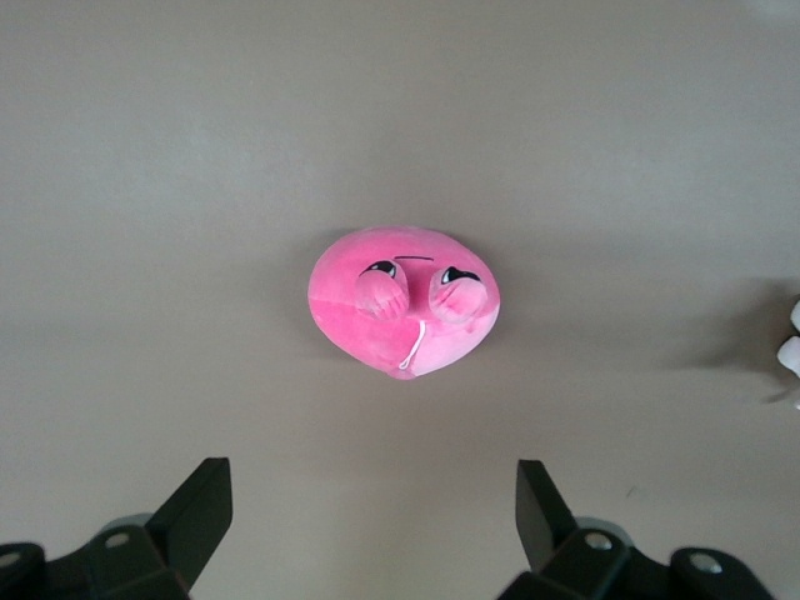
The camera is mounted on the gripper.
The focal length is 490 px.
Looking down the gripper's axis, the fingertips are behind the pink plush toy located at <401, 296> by 22 centimeters.
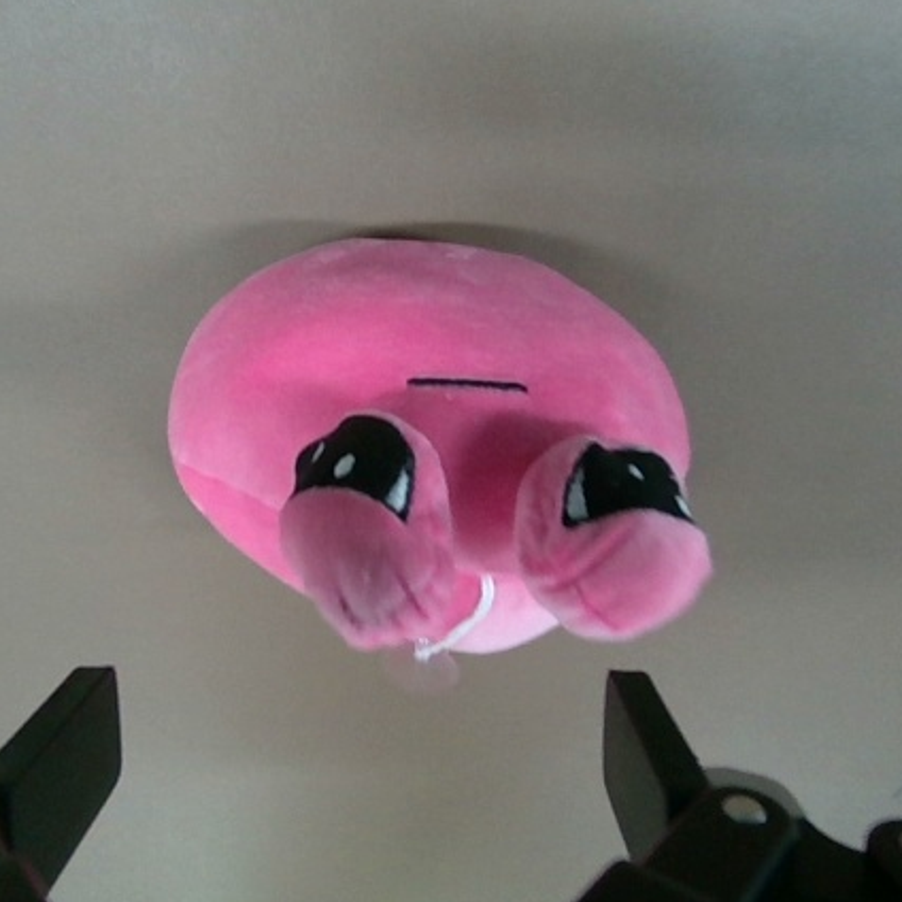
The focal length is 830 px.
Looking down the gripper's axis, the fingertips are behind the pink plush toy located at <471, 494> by 8 centimeters.
